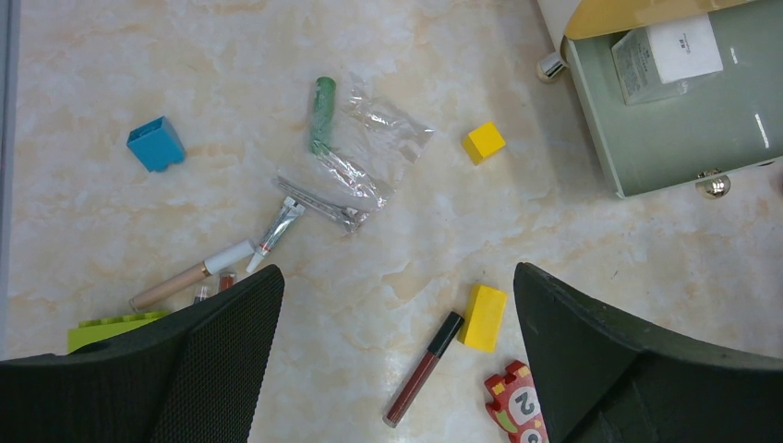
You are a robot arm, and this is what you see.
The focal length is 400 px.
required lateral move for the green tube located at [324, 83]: Left
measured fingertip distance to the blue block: 0.277 m
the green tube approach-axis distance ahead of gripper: 0.238 m
